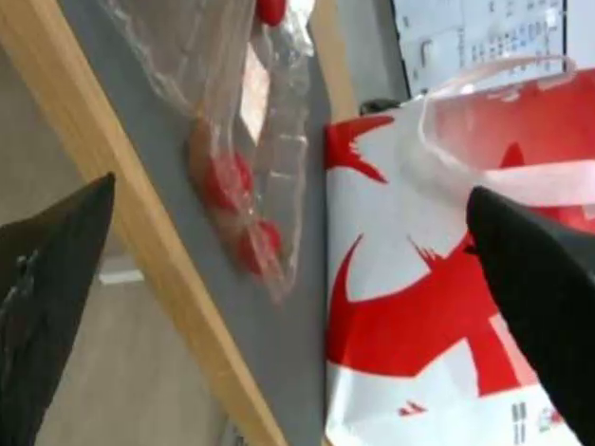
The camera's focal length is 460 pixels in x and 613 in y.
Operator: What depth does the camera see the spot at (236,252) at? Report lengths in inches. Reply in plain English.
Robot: The image puts the spot at (236,252) at a depth of 10.3 inches.
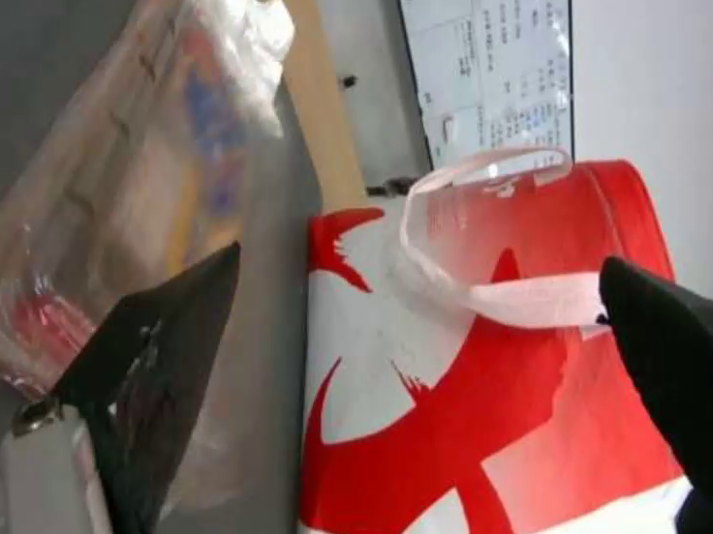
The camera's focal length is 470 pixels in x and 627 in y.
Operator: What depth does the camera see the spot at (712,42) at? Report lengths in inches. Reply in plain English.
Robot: The image puts the spot at (712,42) at a depth of 100.9 inches.
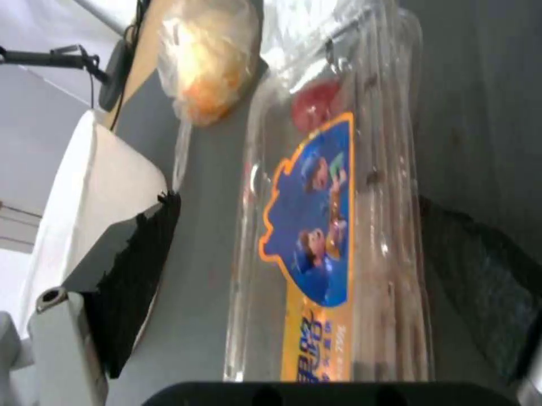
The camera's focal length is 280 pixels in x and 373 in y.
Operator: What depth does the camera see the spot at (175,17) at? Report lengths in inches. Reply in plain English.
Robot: The image puts the spot at (175,17) at a depth of 9.7 inches.
